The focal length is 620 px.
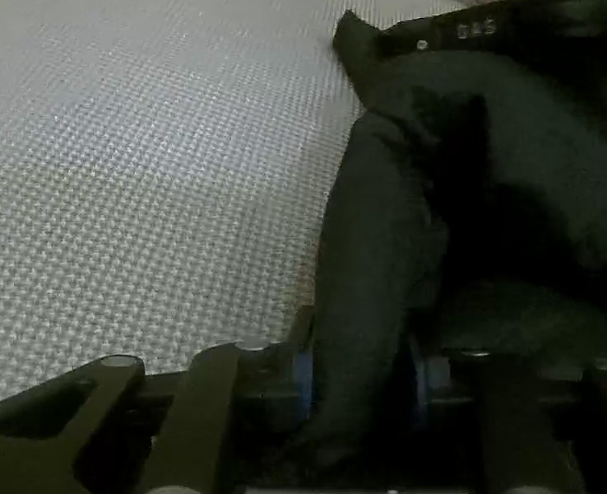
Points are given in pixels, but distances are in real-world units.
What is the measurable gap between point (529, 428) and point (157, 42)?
21.7 centimetres

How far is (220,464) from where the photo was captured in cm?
7.2

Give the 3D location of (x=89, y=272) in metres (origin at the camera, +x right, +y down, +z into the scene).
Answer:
(-0.054, 0.007, 0.149)

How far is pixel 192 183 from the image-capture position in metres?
0.186

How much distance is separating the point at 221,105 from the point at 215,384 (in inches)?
5.97

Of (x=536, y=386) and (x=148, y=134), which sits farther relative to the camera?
(x=148, y=134)

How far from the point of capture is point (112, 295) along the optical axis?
0.146 meters

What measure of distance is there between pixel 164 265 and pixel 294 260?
0.127ft

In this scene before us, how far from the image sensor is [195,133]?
0.205m

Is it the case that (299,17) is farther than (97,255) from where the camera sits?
Yes

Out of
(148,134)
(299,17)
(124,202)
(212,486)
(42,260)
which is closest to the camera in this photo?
(212,486)

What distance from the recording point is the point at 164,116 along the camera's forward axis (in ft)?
0.674

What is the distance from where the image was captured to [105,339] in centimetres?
13.7

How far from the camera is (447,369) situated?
0.099 meters

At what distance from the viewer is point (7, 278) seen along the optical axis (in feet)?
0.451

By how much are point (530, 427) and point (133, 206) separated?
128mm

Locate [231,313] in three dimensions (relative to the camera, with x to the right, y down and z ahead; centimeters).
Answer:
(-1.9, 1.7, 15.6)

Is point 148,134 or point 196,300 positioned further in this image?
point 148,134

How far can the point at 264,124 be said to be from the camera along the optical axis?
0.223 m

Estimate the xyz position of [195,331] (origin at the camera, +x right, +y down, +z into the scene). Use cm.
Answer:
(-2.7, 2.1, 14.8)

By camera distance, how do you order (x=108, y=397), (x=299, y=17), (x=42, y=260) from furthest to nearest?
(x=299, y=17) > (x=42, y=260) > (x=108, y=397)

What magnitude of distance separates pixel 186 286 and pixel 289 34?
176mm

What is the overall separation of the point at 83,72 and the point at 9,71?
2.8cm
